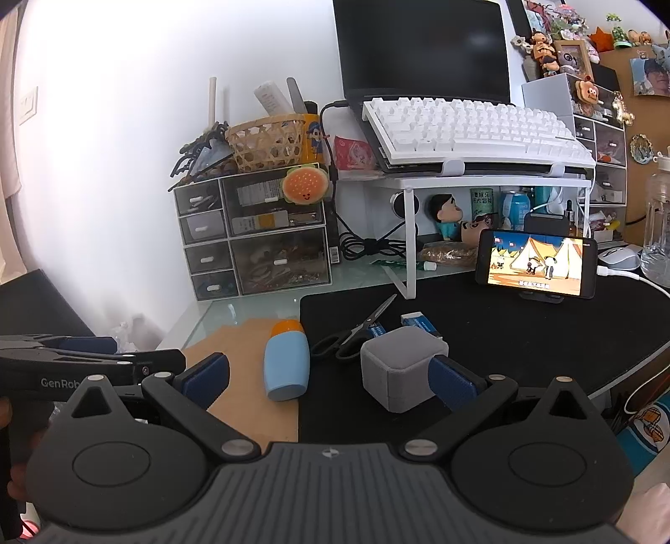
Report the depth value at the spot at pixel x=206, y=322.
approximately 384 millimeters
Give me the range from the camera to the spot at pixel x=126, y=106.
approximately 452 millimeters
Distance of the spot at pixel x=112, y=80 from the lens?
approximately 424 millimeters
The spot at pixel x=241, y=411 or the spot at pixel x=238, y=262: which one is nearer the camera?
the spot at pixel x=241, y=411
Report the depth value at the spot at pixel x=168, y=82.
approximately 449 millimeters
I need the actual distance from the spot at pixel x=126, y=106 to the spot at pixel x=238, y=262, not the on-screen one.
approximately 435 millimeters
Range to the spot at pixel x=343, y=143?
approximately 411 millimeters
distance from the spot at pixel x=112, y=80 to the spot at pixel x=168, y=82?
approximately 151 millimeters
